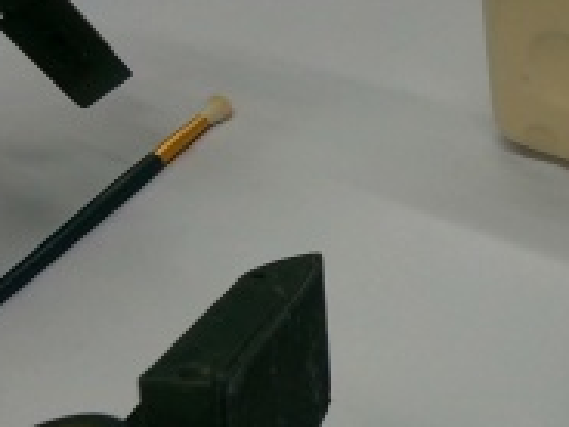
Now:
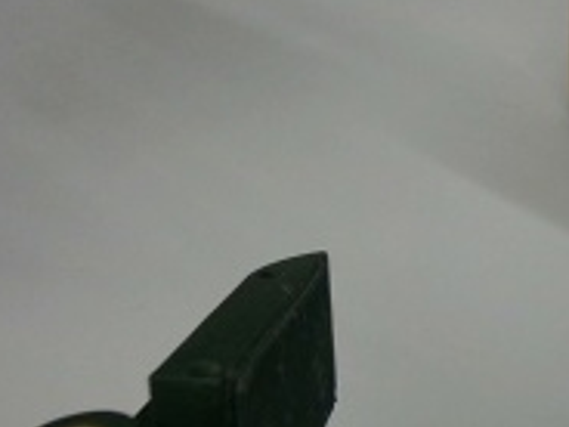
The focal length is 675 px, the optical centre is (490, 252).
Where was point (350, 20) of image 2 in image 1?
[282, 83]
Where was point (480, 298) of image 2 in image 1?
[422, 304]
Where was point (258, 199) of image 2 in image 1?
[197, 240]
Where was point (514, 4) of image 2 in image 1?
[436, 59]
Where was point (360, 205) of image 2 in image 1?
[299, 236]
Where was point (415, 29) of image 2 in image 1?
[344, 86]
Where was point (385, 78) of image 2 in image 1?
[317, 128]
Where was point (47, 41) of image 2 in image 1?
out of view
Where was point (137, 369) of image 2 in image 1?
[76, 402]
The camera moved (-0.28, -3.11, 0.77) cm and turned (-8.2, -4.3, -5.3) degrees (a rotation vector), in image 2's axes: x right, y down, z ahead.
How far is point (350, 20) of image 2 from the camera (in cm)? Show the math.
Match in image 1: (282, 83)
Lens distortion: small
With the camera's turn undone = (282, 83) rotated by (8.2, 4.3, 5.3) degrees = (349, -37)
Shift in y = -37 − 20 = -57 px
Pixels from centre = -37 − 252 = -289 px
Depth = (focal length × move down − pixels from centre × move ahead) ÷ shift = (675 × (-3.11) − (-289) × 0.77) ÷ (-57) = (-2099.25 − (-222.53)) ÷ (-57) = -1876.72 ÷ (-57) = 32.9 cm
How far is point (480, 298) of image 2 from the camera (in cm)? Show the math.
Match in image 1: (422, 304)
Lens distortion: small
With the camera's turn undone = (422, 304) rotated by (8.2, 4.3, 5.3) degrees = (473, 203)
Shift in y = 203 − 298 = -95 px
Pixels from centre = 203 − 252 = -49 px
Depth = (focal length × move down − pixels from centre × move ahead) ÷ shift = (675 × (-3.11) − (-49) × 0.77) ÷ (-95) = (-2099.25 − (-37.73)) ÷ (-95) = -2061.52 ÷ (-95) = 21.7 cm
